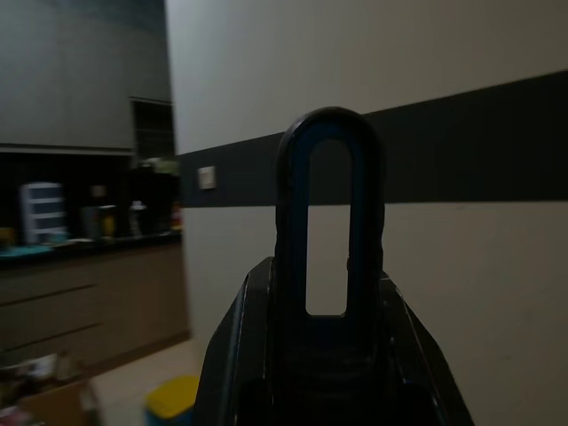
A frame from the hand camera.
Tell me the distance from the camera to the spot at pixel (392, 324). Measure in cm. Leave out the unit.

7.4

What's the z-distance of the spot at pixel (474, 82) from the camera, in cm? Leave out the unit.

64.9

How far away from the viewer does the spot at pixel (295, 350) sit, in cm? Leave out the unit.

7.8

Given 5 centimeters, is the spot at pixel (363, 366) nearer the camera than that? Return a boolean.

false

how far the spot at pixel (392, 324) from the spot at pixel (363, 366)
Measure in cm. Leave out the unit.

1.1

